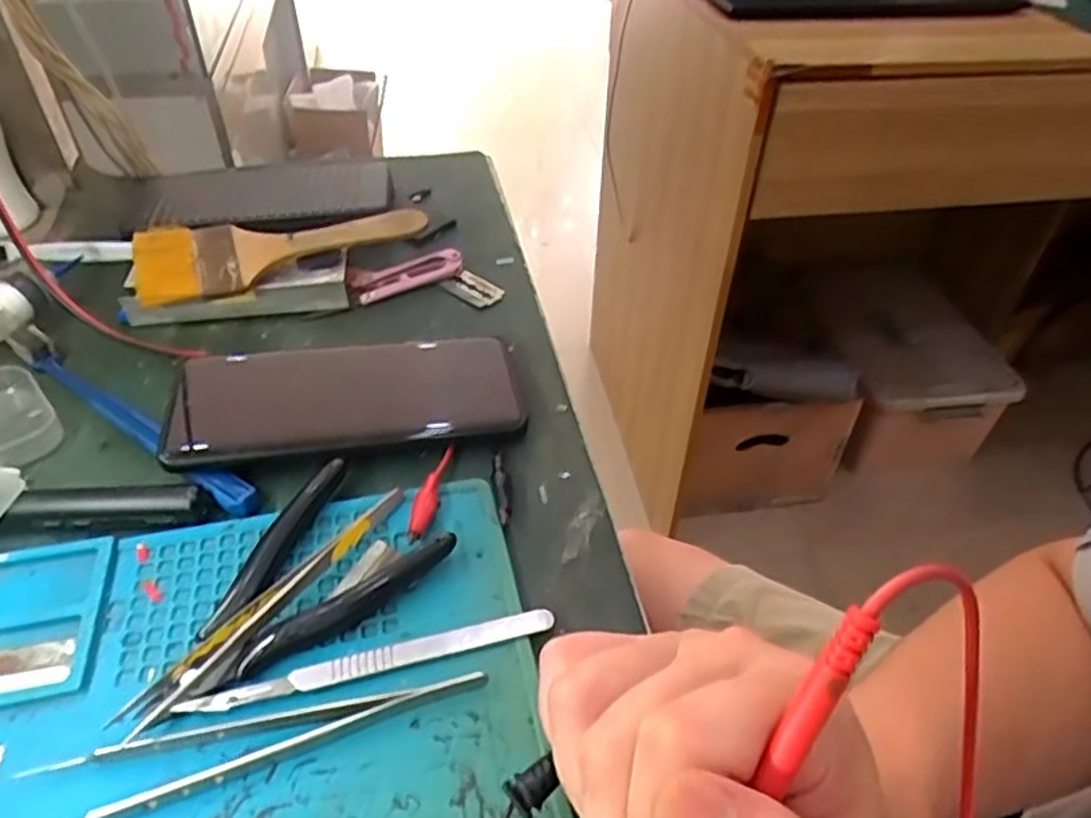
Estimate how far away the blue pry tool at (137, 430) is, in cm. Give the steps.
Opposite edges: (35, 363), (257, 510)
Physical span across the line of sight ~ 12.9 cm
Apparent span = sqrt((257 - 35)**2 + (510 - 363)**2) = 266 px
Focal length ~ 750 px
Distance from the camera = focal length * physical span / apparent span = 750 * 12.9 / 266 = 36.4 cm
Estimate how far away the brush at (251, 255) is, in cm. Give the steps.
Opposite edges: (133, 270), (427, 225)
Physical span across the line of sight ~ 17.4 cm
Apparent span = sqrt((427 - 133)**2 + (270 - 225)**2) = 297 px
Distance from the camera = focal length * physical span / apparent span = 750 * 17.4 / 297 = 43.9 cm
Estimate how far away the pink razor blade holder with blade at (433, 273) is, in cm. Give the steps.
Opposite edges: (347, 284), (501, 288)
Physical span across the line of sight ~ 9.5 cm
Apparent span = sqrt((501 - 347)**2 + (288 - 284)**2) = 154 px
Distance from the camera = focal length * physical span / apparent span = 750 * 9.5 / 154 = 46.3 cm
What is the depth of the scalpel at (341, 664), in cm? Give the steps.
Opposite edges: (171, 712), (553, 616)
Physical span across the line of sight ~ 14.5 cm
Apparent span = sqrt((553 - 171)**2 + (712 - 616)**2) = 394 px
Distance from the camera = focal length * physical span / apparent span = 750 * 14.5 / 394 = 27.6 cm
